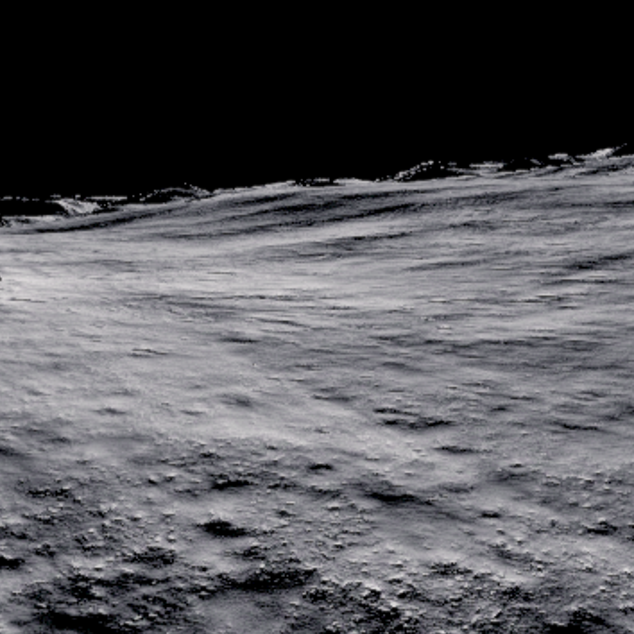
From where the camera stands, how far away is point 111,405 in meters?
10.3

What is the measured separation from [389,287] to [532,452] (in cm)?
1665

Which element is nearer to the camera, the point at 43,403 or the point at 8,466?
the point at 8,466

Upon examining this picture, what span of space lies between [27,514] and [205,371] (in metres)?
5.98

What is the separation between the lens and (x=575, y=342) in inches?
581

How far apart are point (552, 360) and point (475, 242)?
87.1 feet

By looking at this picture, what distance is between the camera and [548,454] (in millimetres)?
8790

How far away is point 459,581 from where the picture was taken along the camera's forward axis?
5803 millimetres

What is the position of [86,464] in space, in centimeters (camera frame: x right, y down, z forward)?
(-326, 215, 818)

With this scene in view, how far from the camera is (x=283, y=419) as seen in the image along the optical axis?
1007cm

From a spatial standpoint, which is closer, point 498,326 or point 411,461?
point 411,461

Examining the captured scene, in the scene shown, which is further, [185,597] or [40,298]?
[40,298]

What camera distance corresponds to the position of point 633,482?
782 cm

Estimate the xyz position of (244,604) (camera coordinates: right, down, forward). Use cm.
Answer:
(-73, 291, 545)

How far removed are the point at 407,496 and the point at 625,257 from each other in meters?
25.1

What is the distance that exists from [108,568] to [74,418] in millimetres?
4188

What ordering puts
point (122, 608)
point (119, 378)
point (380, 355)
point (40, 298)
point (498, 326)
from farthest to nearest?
point (40, 298) → point (498, 326) → point (380, 355) → point (119, 378) → point (122, 608)

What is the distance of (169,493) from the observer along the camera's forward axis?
7507 millimetres

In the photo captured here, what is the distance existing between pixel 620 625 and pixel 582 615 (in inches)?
14.3

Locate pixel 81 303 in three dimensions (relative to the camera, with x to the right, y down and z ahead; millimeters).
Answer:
(-8145, -270, 21071)

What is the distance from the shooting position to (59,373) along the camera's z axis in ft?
39.5

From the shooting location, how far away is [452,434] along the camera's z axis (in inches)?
379

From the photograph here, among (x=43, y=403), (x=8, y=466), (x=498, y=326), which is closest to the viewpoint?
(x=8, y=466)
